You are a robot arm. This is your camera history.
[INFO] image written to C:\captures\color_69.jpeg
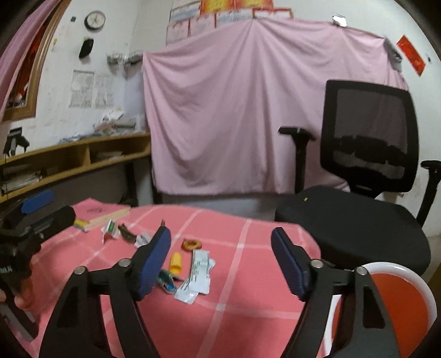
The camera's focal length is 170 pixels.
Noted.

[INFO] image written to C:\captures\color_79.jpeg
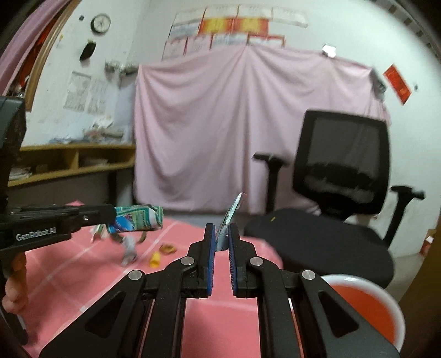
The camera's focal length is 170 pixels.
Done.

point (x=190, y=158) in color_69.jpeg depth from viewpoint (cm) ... 104.9
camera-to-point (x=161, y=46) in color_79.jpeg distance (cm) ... 100.9
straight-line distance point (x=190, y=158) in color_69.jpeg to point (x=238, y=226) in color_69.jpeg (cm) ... 81.9
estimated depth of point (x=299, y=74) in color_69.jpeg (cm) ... 73.3
